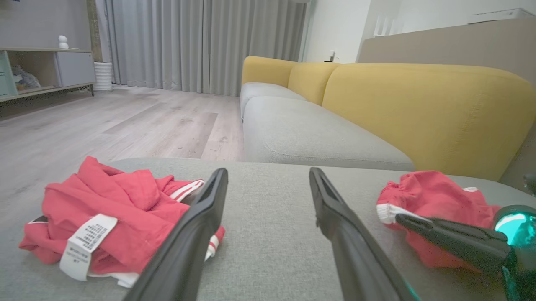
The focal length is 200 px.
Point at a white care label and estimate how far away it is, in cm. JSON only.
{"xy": [84, 241], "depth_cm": 16.7}
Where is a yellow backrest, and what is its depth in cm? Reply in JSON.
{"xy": [451, 112], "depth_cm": 64.4}
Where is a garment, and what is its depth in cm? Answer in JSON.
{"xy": [427, 195], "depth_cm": 27.0}
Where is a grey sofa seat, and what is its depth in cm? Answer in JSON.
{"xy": [296, 134], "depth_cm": 71.6}
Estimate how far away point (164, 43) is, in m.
3.074
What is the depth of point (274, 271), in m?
0.205
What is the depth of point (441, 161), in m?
0.677
